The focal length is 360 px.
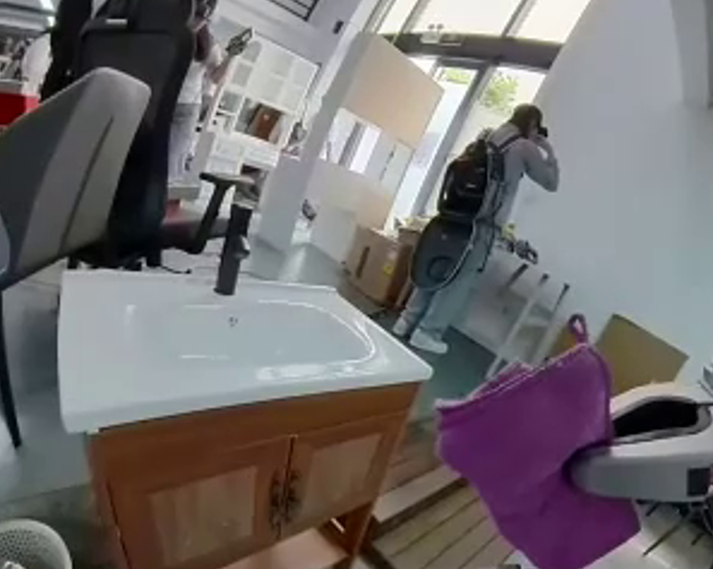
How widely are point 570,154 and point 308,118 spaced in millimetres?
3386

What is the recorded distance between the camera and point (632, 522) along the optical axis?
0.13 meters

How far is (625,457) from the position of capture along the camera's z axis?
0.13 metres

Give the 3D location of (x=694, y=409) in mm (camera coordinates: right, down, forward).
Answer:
(198, 65, 143)

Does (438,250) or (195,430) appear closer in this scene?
(195,430)

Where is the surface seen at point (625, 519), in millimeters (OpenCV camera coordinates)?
(145, 132, 136)

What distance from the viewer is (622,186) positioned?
2.23 meters

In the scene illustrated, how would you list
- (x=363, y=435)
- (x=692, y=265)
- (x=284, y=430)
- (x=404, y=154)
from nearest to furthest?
(x=284, y=430) → (x=363, y=435) → (x=692, y=265) → (x=404, y=154)

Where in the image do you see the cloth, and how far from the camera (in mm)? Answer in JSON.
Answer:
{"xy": [531, 459], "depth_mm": 150}

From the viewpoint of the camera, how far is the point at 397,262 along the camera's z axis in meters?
2.88

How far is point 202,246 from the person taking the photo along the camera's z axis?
1439 mm

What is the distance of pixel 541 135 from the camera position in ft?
6.81

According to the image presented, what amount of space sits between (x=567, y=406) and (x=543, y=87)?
11.511 ft

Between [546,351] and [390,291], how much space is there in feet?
4.25

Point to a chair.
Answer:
(66, 183)

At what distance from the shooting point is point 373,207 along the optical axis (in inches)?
151.28

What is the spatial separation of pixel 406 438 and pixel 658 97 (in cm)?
298.8

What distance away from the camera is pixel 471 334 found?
2709mm

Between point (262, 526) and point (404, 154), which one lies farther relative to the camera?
point (404, 154)
